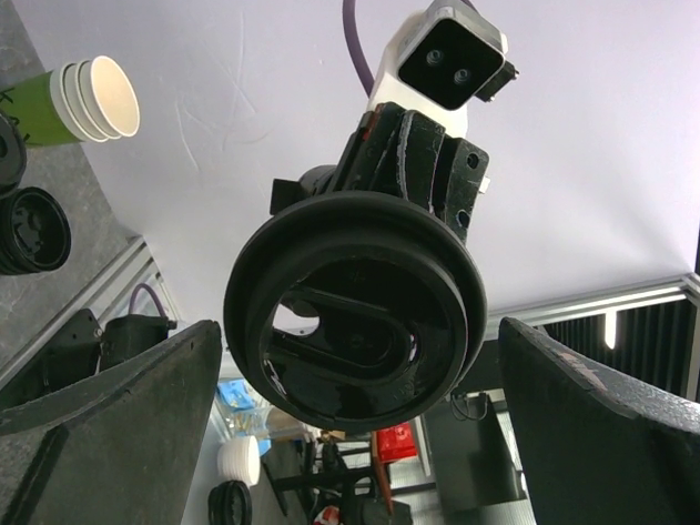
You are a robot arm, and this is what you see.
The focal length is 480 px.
How much is the distance from the point at (x=546, y=23) to the point at (x=4, y=231) in mm? Digits only.
704
Which one is less deep in the scene, the point at (x=546, y=23) or the point at (x=174, y=355)?
point at (x=174, y=355)
Is the point at (x=234, y=82) in excess of 400mm from the lens?
Yes
From the camera's point of view, which is nearer: the point at (x=41, y=405) or the point at (x=4, y=231)?
point at (x=41, y=405)
between the point at (x=293, y=98) and the point at (x=302, y=477) which is further from camera
point at (x=302, y=477)
